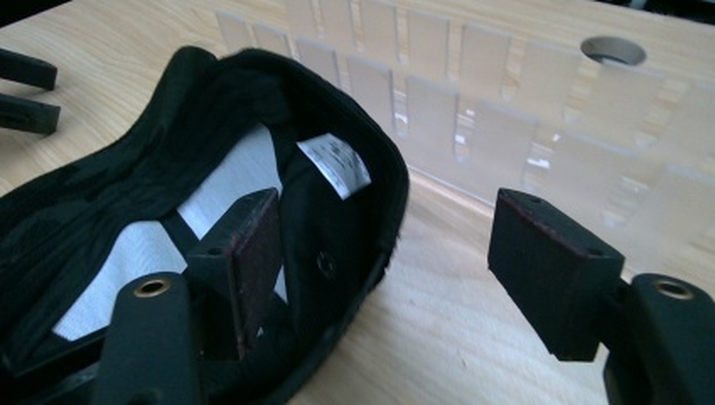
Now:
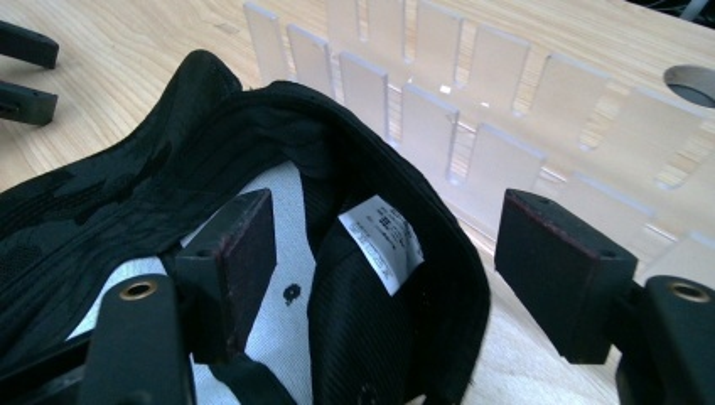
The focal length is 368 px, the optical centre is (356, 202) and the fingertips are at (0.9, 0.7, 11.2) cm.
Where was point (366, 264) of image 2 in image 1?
[320, 176]
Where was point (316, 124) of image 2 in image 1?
[276, 78]
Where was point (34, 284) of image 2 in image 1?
[56, 246]
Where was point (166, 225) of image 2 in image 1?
[163, 195]
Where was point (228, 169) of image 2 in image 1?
[213, 138]
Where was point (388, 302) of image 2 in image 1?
[341, 203]
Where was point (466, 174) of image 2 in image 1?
[407, 125]
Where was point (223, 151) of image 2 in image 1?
[207, 122]
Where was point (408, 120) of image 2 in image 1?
[356, 85]
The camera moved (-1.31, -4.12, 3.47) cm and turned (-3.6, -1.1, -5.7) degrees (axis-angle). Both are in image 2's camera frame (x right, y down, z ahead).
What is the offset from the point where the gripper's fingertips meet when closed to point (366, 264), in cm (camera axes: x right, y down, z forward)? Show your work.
In image 1: (320, 176)
Lens distortion: small
With the camera's turn undone = (320, 176) rotated by (3.6, 1.1, 5.7) degrees = (331, 150)
Parallax in y = 150 - 264 = -114 px
Pixels from centre = 150 - 202 = -52 px
Depth = (focal length * move down - pixels from centre * move ahead) / parallax = (368 * (-4.12) - (-52) * 3.47) / (-114) = (-1516.16 - (-180.44)) / (-114) = -1335.72 / (-114) = 11.7 cm
Right of the camera = (x - centre x) * depth / focal length = (366 - 356) * 11.7 / 368 = 0.3 cm
Down from the camera = (y - centre y) * depth / focal length = (264 - 202) * 11.7 / 368 = 2.0 cm
Offset = (right, down, depth) - fingertips = (0.3, 2.0, 11.7) - (0.9, 0.7, 11.2) = (-0.6, 1.3, 0.5) cm
Would the fingertips close on that exact spot? maybe
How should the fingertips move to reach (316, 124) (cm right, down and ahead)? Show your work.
In image 1: (276, 78)
Lens distortion: small
With the camera's turn undone = (276, 78) rotated by (3.6, 1.1, 5.7) degrees = (296, 45)
Parallax in y = 45 - 124 = -79 px
Pixels from centre = 45 - 202 = -157 px
Depth = (focal length * move down - pixels from centre * move ahead) / parallax = (368 * (-4.12) - (-157) * 3.47) / (-79) = (-1516.16 - (-544.79)) / (-79) = -971.37 / (-79) = 12.3 cm
Right of the camera = (x - centre x) * depth / focal length = (316 - 356) * 12.3 / 368 = -1.3 cm
Down from the camera = (y - centre y) * depth / focal length = (124 - 202) * 12.3 / 368 = -2.6 cm
Offset = (right, down, depth) - fingertips = (-1.3, -2.6, 12.3) - (0.9, 0.7, 11.2) = (-2.2, -3.3, 1.1) cm
Would the fingertips close on that exact spot? no
